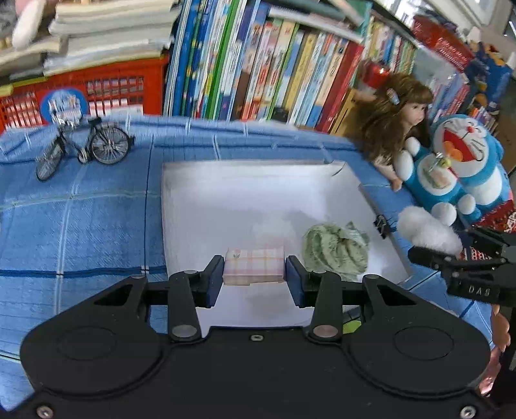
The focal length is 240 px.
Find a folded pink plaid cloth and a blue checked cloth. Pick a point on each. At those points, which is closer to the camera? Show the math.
Folded pink plaid cloth: at (254, 264), depth ≈ 13.2 cm
Blue checked cloth: at (80, 226), depth ≈ 23.3 cm
Compare the depths: 13.2 < 23.3
Answer: folded pink plaid cloth
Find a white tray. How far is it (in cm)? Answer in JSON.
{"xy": [225, 193], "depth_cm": 32.1}
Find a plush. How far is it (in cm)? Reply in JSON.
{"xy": [425, 230], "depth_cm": 19.8}
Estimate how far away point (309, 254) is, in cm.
26.7
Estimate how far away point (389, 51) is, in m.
0.433
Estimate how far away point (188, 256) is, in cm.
25.2
